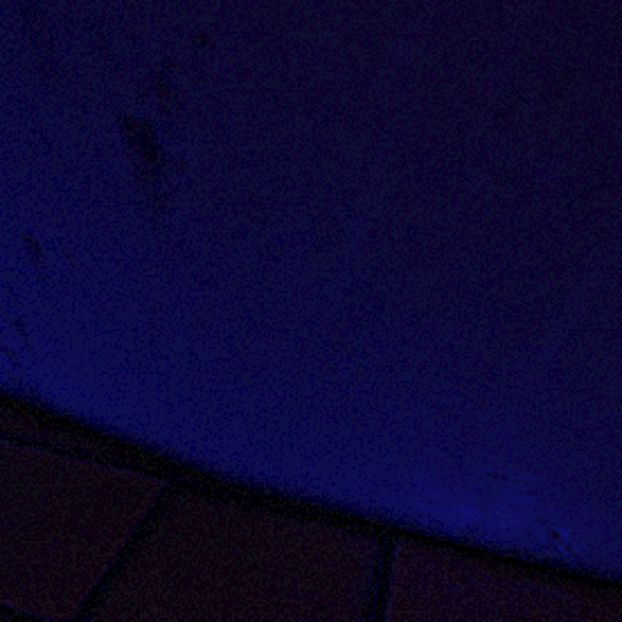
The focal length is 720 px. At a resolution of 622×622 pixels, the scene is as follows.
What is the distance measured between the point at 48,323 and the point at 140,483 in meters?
0.37

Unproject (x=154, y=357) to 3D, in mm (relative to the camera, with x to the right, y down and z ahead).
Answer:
(-286, 84, 1254)

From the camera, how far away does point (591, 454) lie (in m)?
1.12

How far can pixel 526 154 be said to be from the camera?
34.9 inches

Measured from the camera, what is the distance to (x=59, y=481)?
54.5 inches

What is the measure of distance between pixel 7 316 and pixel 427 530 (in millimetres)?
917

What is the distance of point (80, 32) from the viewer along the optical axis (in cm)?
95

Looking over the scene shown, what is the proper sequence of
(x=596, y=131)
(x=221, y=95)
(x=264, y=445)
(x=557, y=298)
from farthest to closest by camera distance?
(x=264, y=445), (x=557, y=298), (x=221, y=95), (x=596, y=131)

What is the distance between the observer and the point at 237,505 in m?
1.39

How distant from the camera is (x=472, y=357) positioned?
1068mm

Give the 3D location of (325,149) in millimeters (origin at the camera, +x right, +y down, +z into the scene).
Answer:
(10, -201, 937)

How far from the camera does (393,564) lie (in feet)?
4.26

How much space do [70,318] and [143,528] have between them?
41 cm

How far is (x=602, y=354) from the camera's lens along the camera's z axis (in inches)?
40.1

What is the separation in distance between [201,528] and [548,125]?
0.89 meters

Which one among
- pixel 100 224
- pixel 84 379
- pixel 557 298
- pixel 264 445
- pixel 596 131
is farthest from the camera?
pixel 84 379

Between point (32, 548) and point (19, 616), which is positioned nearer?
point (19, 616)

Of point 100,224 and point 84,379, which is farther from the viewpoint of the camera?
point 84,379

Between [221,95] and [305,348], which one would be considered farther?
[305,348]

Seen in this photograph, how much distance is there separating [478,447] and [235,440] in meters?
0.43

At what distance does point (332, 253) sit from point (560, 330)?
31cm

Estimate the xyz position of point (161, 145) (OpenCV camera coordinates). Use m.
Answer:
(-0.21, -0.23, 0.99)

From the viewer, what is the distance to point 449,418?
1.14 m
